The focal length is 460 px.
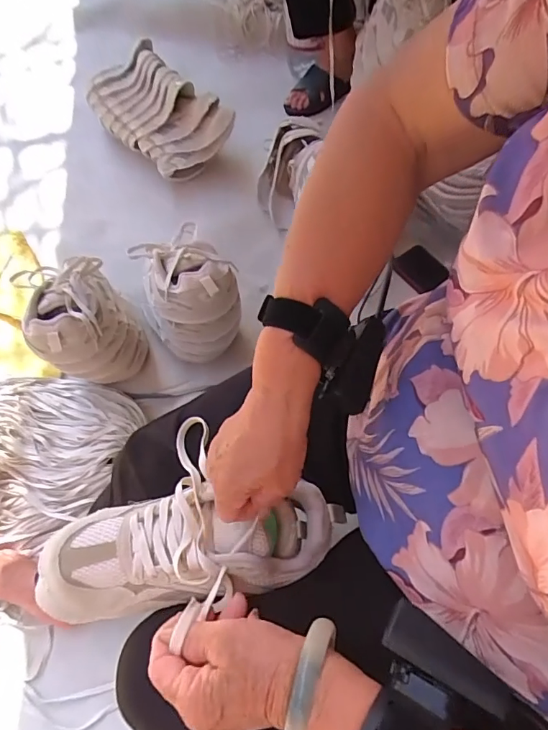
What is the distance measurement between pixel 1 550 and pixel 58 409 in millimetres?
238

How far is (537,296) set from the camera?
7.82 inches

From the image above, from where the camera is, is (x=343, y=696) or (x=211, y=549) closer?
(x=343, y=696)

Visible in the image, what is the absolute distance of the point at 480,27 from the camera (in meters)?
0.219

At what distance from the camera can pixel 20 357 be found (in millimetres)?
934

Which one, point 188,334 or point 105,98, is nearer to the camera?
point 188,334

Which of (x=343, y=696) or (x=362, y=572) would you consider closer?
(x=343, y=696)

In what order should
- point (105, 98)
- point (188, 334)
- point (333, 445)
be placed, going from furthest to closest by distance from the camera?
1. point (105, 98)
2. point (188, 334)
3. point (333, 445)

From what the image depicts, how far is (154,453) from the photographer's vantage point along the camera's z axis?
1.477ft

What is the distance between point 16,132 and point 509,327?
154.3 cm

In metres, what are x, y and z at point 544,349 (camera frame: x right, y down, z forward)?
(0.118, -0.007, 0.199)

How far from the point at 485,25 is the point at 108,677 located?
84.6 centimetres

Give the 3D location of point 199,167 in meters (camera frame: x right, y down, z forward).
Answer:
(-0.178, -0.473, 1.099)

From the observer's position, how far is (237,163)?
1.118 m

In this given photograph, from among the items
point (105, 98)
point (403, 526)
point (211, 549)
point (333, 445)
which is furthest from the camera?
point (105, 98)

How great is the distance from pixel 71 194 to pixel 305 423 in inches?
43.03

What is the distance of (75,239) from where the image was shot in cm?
106.8

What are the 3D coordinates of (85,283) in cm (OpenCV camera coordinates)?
(-28.5, -12.3, 69.2)

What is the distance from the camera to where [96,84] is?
1.182m

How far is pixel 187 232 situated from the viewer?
750 millimetres

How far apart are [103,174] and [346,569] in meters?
0.978

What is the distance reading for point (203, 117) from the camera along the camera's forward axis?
3.419ft

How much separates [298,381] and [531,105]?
19.3cm
